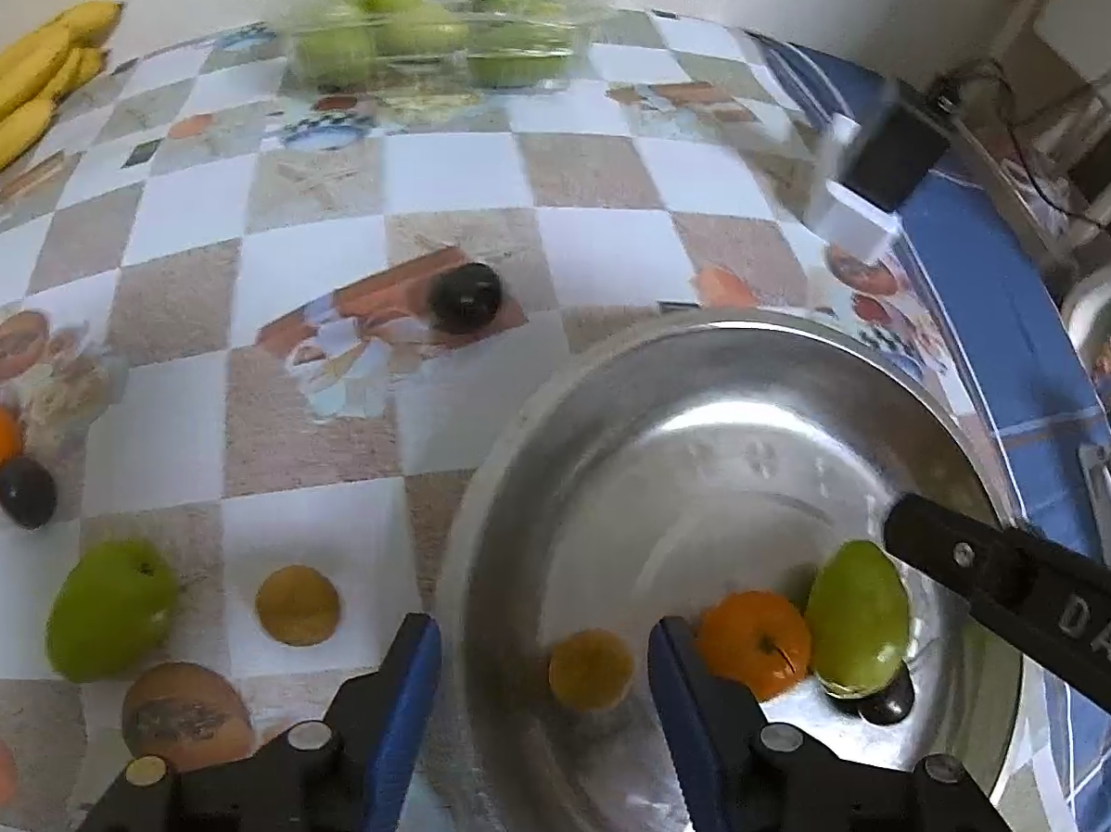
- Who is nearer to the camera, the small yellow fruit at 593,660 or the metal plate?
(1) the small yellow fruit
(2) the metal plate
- 1
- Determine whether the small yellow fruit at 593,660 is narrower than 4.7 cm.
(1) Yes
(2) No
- 1
